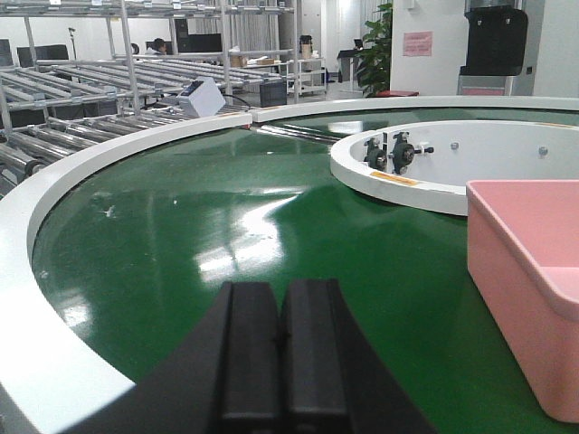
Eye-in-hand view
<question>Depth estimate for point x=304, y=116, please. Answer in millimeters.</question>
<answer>Along the camera's viewing axis, point x=304, y=116 is 1503 millimeters out.</answer>
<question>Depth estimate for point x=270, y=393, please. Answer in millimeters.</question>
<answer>Along the camera's viewing axis, point x=270, y=393 is 83 millimeters out.</answer>
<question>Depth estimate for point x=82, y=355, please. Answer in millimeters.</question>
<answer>Along the camera's viewing axis, point x=82, y=355 is 316 millimeters out.</answer>
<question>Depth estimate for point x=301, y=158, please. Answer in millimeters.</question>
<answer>Along the camera's viewing axis, point x=301, y=158 is 976 millimeters out.</answer>
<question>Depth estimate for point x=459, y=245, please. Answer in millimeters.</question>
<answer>Along the camera's viewing axis, point x=459, y=245 is 547 millimeters out.</answer>
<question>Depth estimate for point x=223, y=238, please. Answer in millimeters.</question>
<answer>Along the camera's viewing axis, point x=223, y=238 is 599 millimeters out.</answer>
